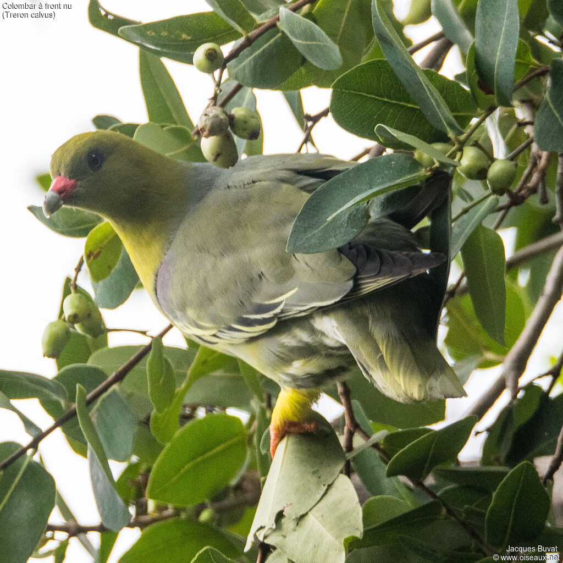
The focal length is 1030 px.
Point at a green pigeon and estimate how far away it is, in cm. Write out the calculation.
Location: (257, 275)
Edges: (57, 150), (463, 390)
Apparent span = sqrt((463 - 57)^2 + (390 - 150)^2) = 472 px
Actual span: about 24.4 cm
Distance from the camera = focal length * actual span / apparent span = 1030 * 24.4 / 472 = 53.2 cm
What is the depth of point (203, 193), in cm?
59.7
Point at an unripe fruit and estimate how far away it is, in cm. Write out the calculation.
Location: (220, 149)
Edges: (202, 138), (237, 160)
Apparent span = sqrt((237 - 202)^2 + (160 - 138)^2) = 41 px
Actual span: about 2.0 cm
Distance from the camera = focal length * actual span / apparent span = 1030 * 2.0 / 41 = 50.2 cm
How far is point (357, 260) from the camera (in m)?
0.479
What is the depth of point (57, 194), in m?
0.561
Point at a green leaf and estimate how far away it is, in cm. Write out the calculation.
Location: (392, 103)
Edges: (331, 97), (474, 110)
Apparent span = sqrt((474 - 331)^2 + (110 - 97)^2) = 144 px
Actual span: about 6.4 cm
Distance from the camera = focal length * actual span / apparent span = 1030 * 6.4 / 144 = 45.8 cm
